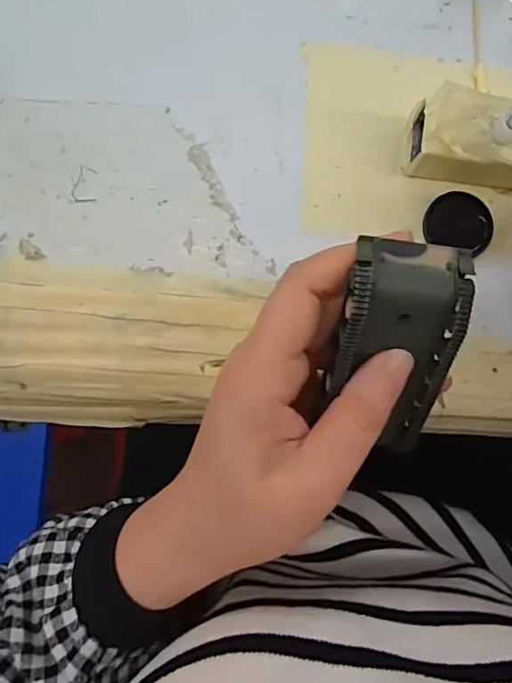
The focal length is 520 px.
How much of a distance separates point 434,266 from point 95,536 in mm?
195

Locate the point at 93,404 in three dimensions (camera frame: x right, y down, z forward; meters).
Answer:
(-0.079, 0.029, 0.267)

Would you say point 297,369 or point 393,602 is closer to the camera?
point 297,369

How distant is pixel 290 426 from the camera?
0.629ft

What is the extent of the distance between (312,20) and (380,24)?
38 mm

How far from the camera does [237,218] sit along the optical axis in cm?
26.6

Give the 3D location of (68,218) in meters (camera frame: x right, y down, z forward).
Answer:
(-0.095, -0.065, 0.269)

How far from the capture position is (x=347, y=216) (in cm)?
26.4

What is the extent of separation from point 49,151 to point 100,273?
0.071 m

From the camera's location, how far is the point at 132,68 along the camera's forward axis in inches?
10.69

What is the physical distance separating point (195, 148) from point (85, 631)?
22.5 cm

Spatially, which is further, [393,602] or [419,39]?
[419,39]

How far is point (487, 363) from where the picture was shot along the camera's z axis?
0.261 metres

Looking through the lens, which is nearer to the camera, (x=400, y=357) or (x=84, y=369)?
(x=400, y=357)

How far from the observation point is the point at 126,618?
243 millimetres

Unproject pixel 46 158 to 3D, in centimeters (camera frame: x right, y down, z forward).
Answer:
(-10.8, -9.6, 26.9)

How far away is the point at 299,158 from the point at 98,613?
0.229m

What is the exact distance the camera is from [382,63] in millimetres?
268

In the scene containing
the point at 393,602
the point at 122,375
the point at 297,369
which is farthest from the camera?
the point at 122,375

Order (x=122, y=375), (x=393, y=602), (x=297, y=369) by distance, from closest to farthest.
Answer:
(x=297, y=369)
(x=393, y=602)
(x=122, y=375)

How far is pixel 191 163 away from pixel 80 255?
0.241 ft

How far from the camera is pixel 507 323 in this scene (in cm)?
26.1

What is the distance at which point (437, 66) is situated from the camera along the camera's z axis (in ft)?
0.870
